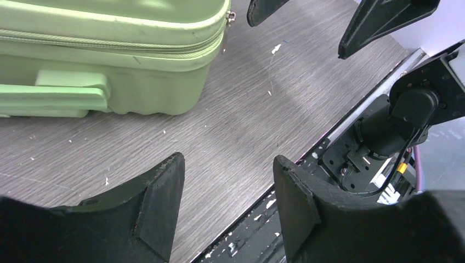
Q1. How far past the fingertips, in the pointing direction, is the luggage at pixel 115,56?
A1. 6.2 centimeters

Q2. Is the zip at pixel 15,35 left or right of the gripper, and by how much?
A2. 12.4 centimeters to the left

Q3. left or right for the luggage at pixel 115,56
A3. left

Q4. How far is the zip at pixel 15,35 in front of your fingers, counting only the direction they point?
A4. 4.9 centimeters

